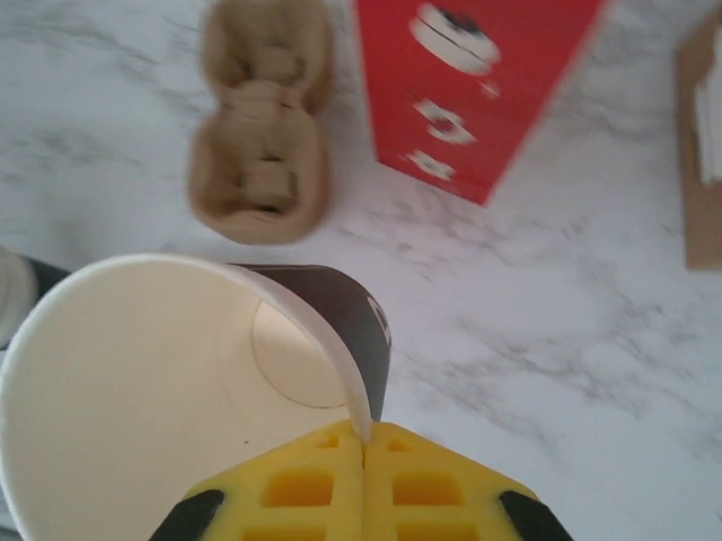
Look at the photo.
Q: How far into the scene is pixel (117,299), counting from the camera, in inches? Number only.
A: 4.2
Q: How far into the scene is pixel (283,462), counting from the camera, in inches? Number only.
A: 2.9
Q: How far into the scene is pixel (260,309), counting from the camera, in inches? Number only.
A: 6.6
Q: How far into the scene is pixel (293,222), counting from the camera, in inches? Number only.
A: 13.0
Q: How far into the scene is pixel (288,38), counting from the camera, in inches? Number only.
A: 15.5
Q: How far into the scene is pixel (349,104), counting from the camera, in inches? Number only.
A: 16.7
